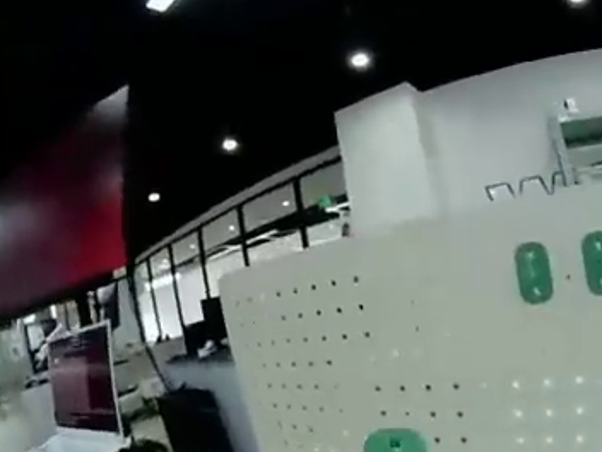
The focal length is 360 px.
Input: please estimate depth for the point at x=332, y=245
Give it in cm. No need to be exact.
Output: 34 cm.
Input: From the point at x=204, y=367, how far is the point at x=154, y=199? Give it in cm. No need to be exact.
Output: 302 cm.
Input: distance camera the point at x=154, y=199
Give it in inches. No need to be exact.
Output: 186 in.
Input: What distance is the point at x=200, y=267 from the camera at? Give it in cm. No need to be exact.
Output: 546 cm.
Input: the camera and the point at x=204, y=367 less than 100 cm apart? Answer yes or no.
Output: No.
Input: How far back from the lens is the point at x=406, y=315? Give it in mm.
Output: 284 mm.
